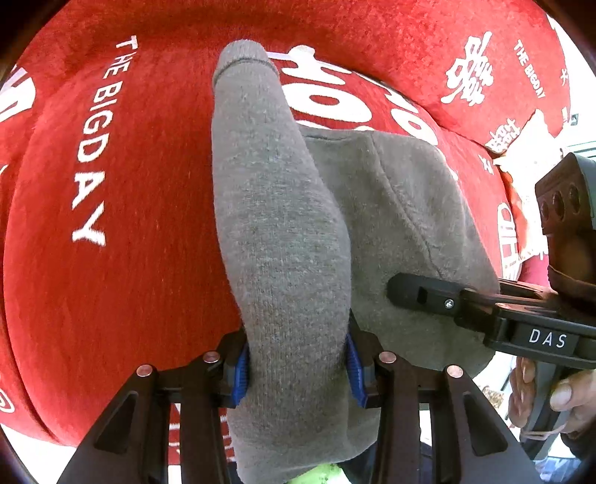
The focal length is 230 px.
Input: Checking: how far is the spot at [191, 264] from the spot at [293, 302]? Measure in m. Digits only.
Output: 0.099
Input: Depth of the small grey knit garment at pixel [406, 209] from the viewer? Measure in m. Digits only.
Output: 0.153
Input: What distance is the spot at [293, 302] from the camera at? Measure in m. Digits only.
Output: 0.091
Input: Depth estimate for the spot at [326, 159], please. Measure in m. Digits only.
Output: 0.176
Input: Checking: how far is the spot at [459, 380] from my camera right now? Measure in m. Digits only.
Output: 0.061
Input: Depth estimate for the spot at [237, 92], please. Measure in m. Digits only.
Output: 0.108
